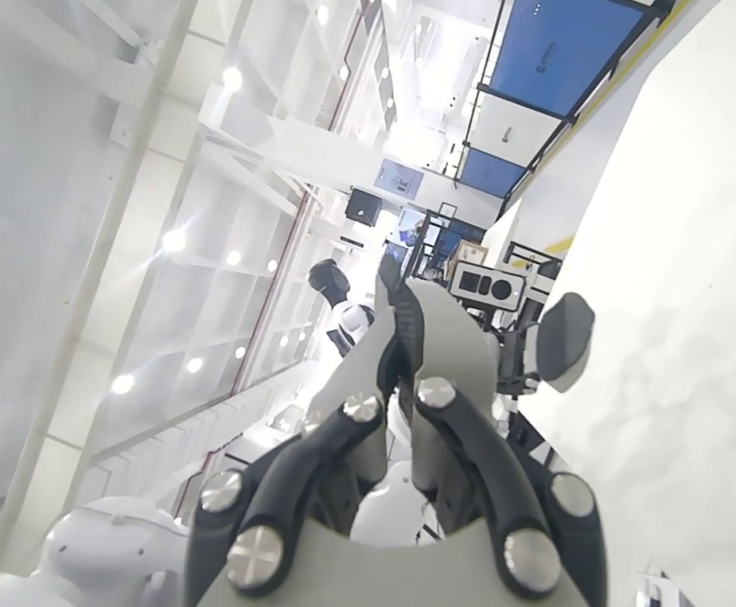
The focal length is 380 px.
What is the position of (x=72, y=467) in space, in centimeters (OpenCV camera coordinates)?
(-278.4, 157.4, 367.7)

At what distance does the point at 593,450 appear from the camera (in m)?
0.313

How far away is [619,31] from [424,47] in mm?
3542

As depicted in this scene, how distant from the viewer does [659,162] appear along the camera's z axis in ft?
1.303

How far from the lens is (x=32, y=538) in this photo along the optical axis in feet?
11.977

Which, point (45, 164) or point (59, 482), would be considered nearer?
point (45, 164)

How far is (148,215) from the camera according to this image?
385.7 centimetres

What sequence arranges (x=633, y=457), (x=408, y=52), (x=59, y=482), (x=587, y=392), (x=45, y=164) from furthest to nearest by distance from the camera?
(x=408, y=52) → (x=59, y=482) → (x=45, y=164) → (x=587, y=392) → (x=633, y=457)

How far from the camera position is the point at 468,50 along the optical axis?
5.137 m

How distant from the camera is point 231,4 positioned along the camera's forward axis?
3936mm

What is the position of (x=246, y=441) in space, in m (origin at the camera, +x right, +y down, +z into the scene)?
(-1.955, 2.320, 6.137)

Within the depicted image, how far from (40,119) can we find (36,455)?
9.653ft

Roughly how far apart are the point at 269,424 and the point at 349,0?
6629 millimetres

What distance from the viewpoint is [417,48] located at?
17.943 ft

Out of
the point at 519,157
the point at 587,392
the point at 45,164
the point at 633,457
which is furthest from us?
the point at 519,157

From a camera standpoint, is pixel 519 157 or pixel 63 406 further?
pixel 519 157

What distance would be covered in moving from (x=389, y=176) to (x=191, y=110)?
228.6 cm

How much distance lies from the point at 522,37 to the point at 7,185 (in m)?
4.141

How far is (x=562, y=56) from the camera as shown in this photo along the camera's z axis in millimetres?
2849

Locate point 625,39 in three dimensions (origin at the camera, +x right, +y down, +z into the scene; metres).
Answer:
(1.913, -1.949, 2.501)

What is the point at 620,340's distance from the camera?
0.342m

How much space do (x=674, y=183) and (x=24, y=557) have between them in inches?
214.82

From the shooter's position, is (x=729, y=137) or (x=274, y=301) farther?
(x=274, y=301)
